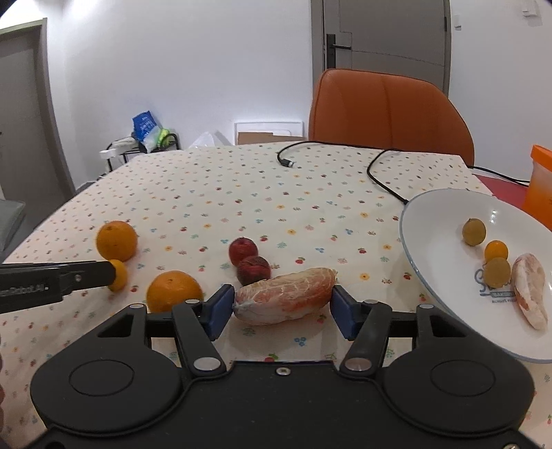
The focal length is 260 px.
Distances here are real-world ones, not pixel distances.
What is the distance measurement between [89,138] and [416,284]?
2.70 m

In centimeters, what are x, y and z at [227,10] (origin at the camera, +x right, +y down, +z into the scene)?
(-36.1, -139.7, 118.8)

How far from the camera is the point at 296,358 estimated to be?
13.9cm

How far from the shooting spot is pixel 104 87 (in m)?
1.54

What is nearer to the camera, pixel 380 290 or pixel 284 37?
pixel 380 290

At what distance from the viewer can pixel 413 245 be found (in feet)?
0.57

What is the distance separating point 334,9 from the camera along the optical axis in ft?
3.62

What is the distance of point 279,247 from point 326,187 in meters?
0.13

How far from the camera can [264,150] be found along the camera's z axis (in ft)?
1.48

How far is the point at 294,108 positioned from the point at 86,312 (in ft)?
5.36

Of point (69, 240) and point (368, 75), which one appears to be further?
point (368, 75)

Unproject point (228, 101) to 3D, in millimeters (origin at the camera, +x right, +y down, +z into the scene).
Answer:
(-372, -854, 1564)

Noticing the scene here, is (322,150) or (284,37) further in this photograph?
(284,37)

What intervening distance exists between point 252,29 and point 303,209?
5.212 ft

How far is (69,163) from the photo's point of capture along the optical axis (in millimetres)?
1916

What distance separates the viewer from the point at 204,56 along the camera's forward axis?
1389mm

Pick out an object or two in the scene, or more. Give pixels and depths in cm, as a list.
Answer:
- white plate (431, 235): 20.5 cm
- wrapped grapefruit segment (285, 299): 12.4 cm

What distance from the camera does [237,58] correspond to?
1389 millimetres
